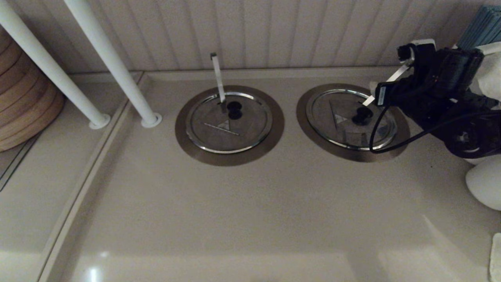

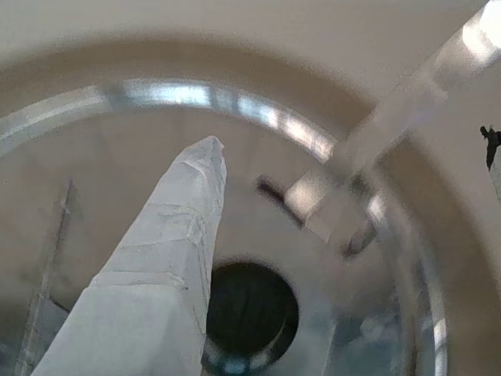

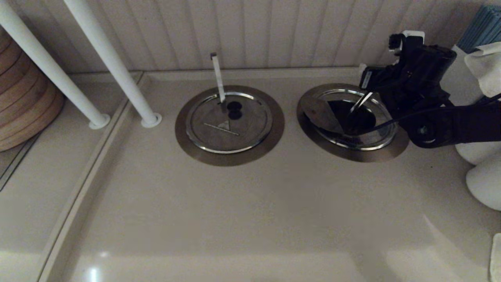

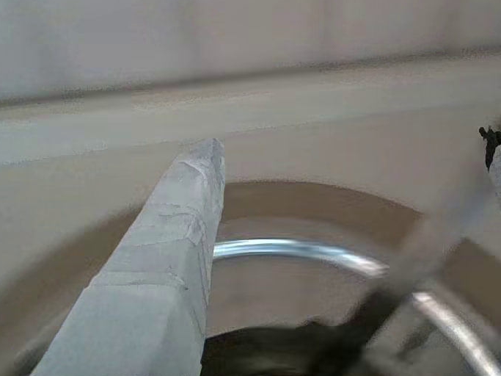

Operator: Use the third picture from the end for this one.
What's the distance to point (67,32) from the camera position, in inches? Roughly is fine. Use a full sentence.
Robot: The z-distance from the camera to point (67,32) is 11 inches.
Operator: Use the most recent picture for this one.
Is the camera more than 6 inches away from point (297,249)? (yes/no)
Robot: Yes.
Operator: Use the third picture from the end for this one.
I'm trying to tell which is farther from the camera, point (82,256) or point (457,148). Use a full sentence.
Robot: Between point (457,148) and point (82,256), the one that lies farther from the camera is point (457,148).
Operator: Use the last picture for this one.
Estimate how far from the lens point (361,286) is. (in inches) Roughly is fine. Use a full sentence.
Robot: Looking through the camera, point (361,286) is about 9 inches away.
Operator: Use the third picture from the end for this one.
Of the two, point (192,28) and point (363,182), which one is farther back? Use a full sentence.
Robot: Comparing how far point (192,28) and point (363,182) are from the camera, the farther is point (192,28).
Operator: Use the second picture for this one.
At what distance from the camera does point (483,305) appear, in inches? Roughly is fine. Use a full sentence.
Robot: Measured from the camera, point (483,305) is 9 inches away.
